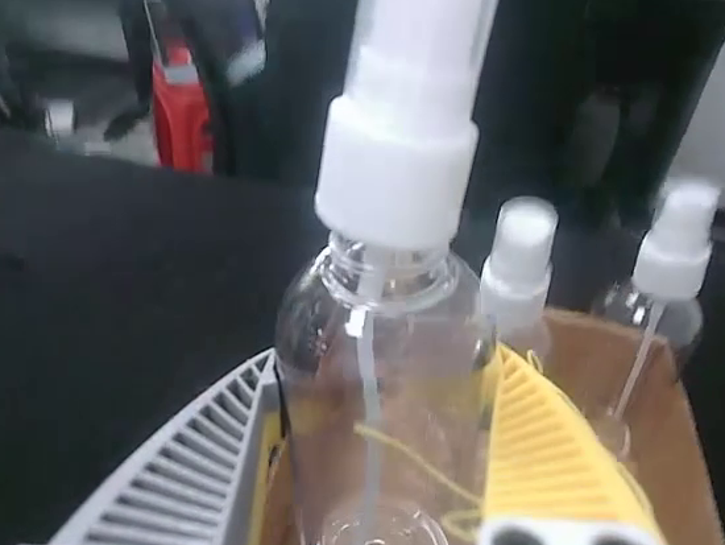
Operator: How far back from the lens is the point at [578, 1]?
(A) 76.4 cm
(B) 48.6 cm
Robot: B
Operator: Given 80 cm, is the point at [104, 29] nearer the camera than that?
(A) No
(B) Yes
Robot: A
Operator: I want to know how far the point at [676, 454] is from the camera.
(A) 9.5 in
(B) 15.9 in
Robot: A
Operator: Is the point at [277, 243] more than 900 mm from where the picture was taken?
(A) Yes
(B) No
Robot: B
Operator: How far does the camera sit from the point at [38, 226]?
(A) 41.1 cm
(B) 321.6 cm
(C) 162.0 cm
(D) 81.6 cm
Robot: A
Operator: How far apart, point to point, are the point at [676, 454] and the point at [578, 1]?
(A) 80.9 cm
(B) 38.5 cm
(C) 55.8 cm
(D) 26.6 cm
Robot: B
